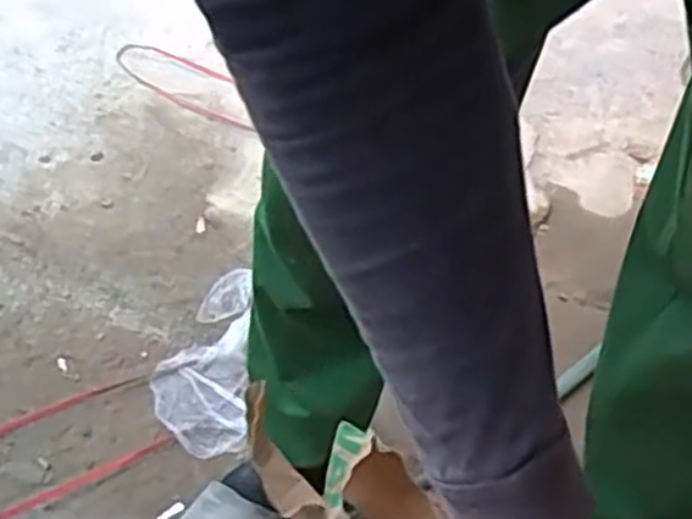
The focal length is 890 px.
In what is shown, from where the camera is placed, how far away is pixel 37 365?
1211 mm

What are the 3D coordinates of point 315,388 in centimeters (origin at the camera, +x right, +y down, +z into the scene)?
(-3.2, 13.3, 89.2)

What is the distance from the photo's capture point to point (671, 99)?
161.8cm

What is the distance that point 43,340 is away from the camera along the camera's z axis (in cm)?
124.6

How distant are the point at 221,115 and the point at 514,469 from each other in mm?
1393

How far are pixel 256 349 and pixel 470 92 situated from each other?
599mm

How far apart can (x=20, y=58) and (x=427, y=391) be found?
1.762 meters

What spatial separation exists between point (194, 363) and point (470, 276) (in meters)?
0.924

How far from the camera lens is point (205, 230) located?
1425 mm

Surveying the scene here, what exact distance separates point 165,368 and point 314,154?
3.079 ft

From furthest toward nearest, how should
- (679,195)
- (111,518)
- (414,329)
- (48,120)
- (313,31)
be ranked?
(48,120) > (111,518) > (679,195) > (414,329) > (313,31)

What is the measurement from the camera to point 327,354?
90.2cm

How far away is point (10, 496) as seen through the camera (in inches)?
41.27

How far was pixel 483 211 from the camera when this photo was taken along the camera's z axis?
1.087 feet

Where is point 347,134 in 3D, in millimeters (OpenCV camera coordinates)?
(0, -42, 310)

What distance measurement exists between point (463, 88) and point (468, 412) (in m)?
0.118

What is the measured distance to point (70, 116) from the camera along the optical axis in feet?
5.499

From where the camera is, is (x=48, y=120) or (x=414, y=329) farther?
(x=48, y=120)

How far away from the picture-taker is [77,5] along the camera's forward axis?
2.041 metres

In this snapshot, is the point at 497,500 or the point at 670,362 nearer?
the point at 497,500

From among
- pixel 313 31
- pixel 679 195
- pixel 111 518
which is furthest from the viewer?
pixel 111 518

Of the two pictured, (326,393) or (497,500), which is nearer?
(497,500)

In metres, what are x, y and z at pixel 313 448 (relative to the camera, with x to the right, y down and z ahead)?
(-0.034, 0.192, 0.880)
